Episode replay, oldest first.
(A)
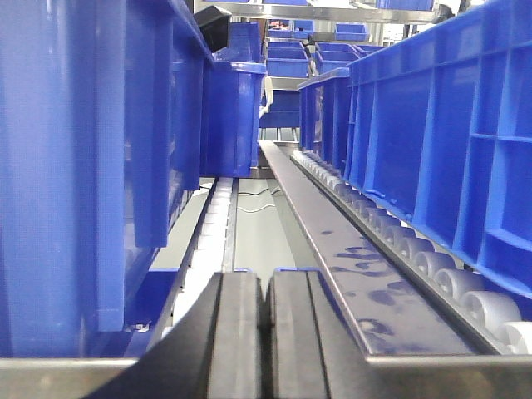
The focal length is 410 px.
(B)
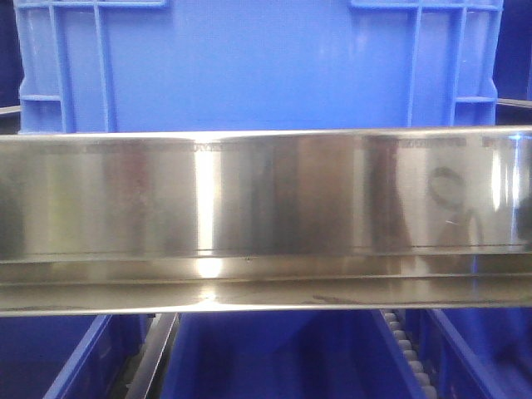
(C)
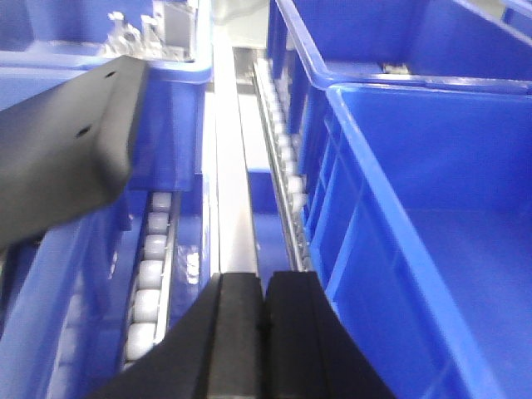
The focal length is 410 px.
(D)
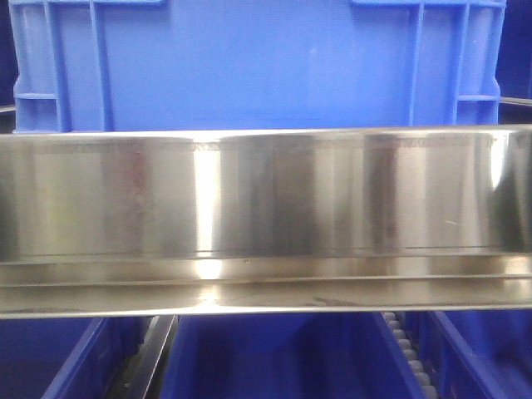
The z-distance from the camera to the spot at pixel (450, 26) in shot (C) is 74.2 centimeters.
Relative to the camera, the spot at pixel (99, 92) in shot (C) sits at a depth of 33.8 centimeters.
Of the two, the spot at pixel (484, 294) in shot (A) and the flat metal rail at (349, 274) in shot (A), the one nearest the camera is the spot at pixel (484, 294) in shot (A).
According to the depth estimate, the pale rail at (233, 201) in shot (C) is 52.7 centimeters from the camera.
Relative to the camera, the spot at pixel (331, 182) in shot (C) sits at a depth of 41.1 centimeters.
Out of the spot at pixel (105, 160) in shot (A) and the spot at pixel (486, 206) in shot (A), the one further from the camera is the spot at pixel (486, 206) in shot (A).
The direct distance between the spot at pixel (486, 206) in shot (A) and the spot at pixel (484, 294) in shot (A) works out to 5.0 centimeters.
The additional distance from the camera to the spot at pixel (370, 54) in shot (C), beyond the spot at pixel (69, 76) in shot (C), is 53.9 centimeters.
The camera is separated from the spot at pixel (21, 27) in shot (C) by 77.1 centimeters.
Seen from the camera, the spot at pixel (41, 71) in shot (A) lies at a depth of 14.5 centimeters.
